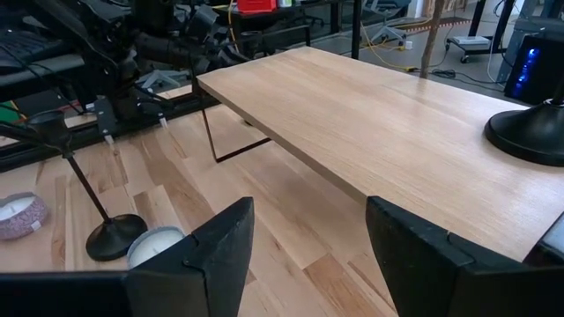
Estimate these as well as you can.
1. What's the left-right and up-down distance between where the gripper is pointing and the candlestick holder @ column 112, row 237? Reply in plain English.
Lining the jaws up with the candlestick holder @ column 112, row 237 requires a translation of 0.221 meters to the left and 0.152 meters down.
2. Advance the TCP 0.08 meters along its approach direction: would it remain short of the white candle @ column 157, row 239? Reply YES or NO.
YES.
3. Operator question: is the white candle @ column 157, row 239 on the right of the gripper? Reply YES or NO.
NO.
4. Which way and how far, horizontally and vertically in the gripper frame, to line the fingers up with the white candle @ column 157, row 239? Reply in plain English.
In the end effector's frame, pointing the fingers straight at the white candle @ column 157, row 239 calls for a shift of 0.155 meters to the left and 0.138 meters down.
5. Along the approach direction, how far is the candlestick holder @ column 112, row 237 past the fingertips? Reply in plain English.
The gripper's remaining advance to be level with the candlestick holder @ column 112, row 237 is 0.188 meters.
